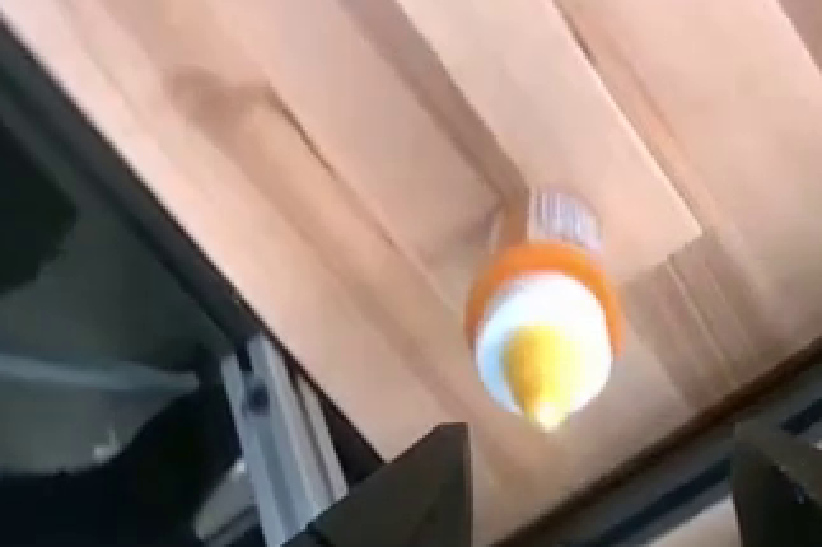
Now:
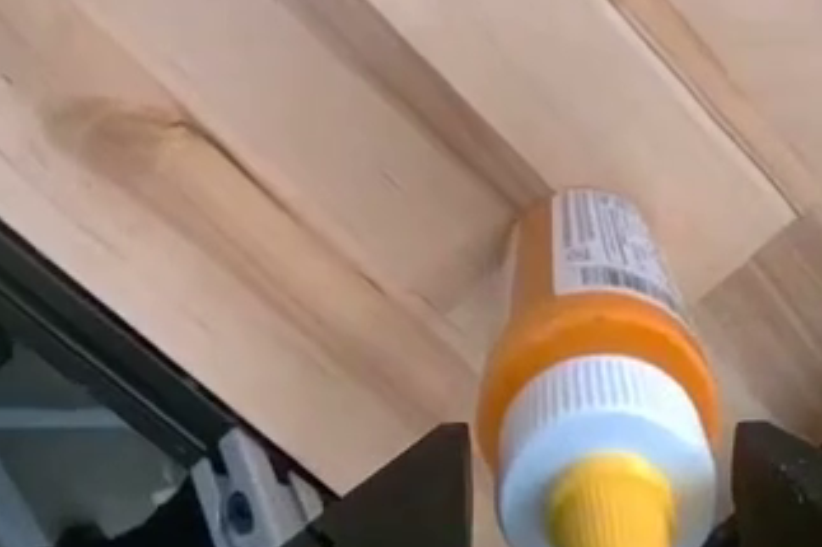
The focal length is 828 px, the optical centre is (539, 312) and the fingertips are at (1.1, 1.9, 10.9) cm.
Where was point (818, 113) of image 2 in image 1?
[726, 161]
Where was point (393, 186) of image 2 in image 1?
[416, 171]
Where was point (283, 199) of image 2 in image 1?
[335, 170]
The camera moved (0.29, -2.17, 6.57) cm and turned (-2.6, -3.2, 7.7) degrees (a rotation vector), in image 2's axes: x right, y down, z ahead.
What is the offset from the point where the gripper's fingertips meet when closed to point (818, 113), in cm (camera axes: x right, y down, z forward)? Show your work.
Match in image 1: (726, 161)
Lens distortion: small
Corrected for the turn = (726, 161) rotated by (2.6, 3.2, -7.7) degrees = (752, 92)
Parallax in x = 752 - 818 = -66 px
Pixels from centre = 752 - 539 = 213 px
Depth = (focal length · move right - pixels from centre · move ahead) / parallax = (828 · 0.29 - 213 · 6.57) / (-66) = (240.12 - 1399.41) / (-66) = -1159.29 / (-66) = 17.6 cm
Right of the camera = (x - centre x) · depth / focal length = (818 - 539) · 17.6 / 828 = 5.9 cm
Down from the camera = (y - centre y) · depth / focal length = (113 - 312) · 17.6 / 828 = -4.2 cm
From the fingertips = (right, down, depth) - fingertips = (5.9, -4.2, 17.6) - (1.1, 1.9, 10.9) = (4.8, -6.1, 6.7) cm
Would the fingertips close on that exact spot? no
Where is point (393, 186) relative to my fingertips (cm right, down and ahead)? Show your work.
Match in image 1: (416, 171)
Lens distortion: small
Corrected for the turn = (416, 171) rotated by (2.6, 3.2, -7.7) degrees = (442, 148)
Parallax in x = 442 - 393 = 49 px
Pixels from centre = 442 - 539 = -97 px
Depth = (focal length · move right - pixels from centre · move ahead) / parallax = (828 · 0.29 - (-97) · 6.57) / 49 = (240.12 - (-637.29)) / 49 = 877.41 / 49 = 17.9 cm
Right of the camera = (x - centre x) · depth / focal length = (393 - 539) · 17.9 / 828 = -3.2 cm
Down from the camera = (y - centre y) · depth / focal length = (186 - 312) · 17.9 / 828 = -2.7 cm
From the fingertips = (right, down, depth) - fingertips = (-3.2, -2.7, 17.9) - (1.1, 1.9, 10.9) = (-4.3, -4.6, 7.0) cm
Would the fingertips close on that exact spot? no
